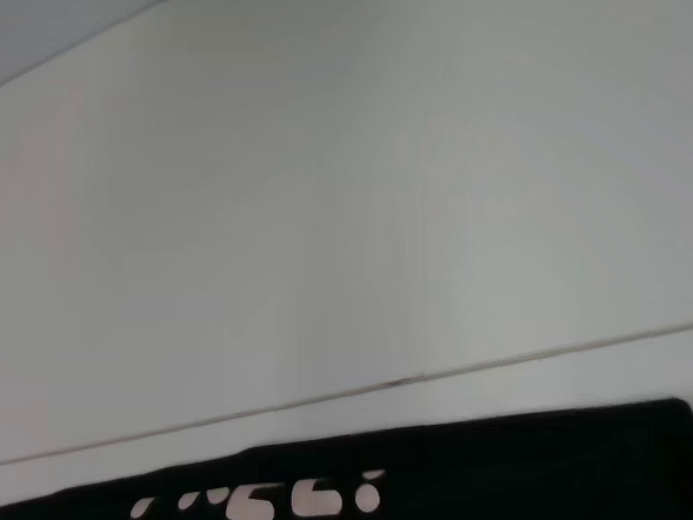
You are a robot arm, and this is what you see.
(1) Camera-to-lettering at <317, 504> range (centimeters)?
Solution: 38.9 cm
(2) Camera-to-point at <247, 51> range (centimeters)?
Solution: 72.2 cm
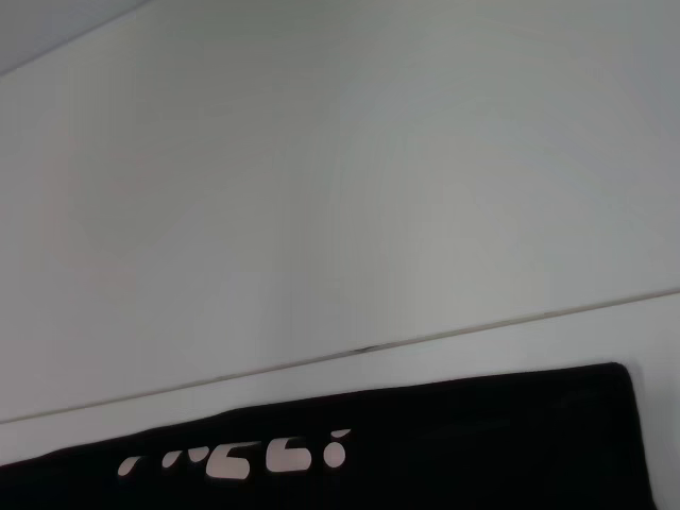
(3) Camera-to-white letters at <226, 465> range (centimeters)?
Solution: 38.8 cm
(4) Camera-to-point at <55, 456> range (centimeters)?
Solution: 45.9 cm
